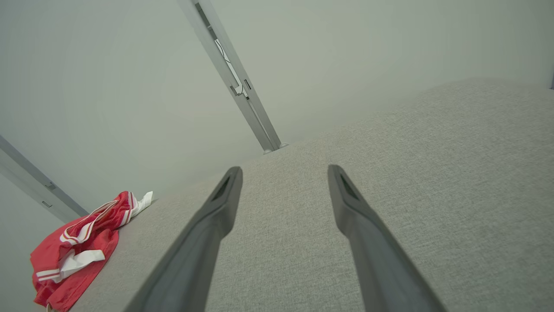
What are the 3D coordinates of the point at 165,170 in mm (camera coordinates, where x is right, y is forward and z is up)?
(-466, 892, -67)

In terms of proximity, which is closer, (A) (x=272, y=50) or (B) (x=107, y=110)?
(A) (x=272, y=50)

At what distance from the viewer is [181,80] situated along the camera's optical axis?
2.311 feet

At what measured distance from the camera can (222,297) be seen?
23.8 cm

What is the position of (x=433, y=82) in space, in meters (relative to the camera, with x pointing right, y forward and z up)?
(0.508, 0.677, 0.232)

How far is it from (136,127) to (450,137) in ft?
3.027

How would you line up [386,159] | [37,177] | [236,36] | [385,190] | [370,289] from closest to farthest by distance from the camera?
1. [370,289]
2. [385,190]
3. [386,159]
4. [236,36]
5. [37,177]

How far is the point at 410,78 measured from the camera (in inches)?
26.51

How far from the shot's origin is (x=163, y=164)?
0.879 metres

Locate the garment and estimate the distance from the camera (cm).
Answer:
(73, 255), 39.3 cm

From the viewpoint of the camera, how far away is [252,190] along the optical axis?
0.381 m

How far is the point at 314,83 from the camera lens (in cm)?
69.4

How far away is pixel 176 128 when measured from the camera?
2.606ft

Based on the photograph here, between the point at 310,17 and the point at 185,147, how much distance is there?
0.626m

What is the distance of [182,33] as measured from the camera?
24.96 inches

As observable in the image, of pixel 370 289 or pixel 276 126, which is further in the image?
pixel 276 126

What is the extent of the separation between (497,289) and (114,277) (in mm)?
502

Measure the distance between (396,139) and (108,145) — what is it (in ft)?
3.296
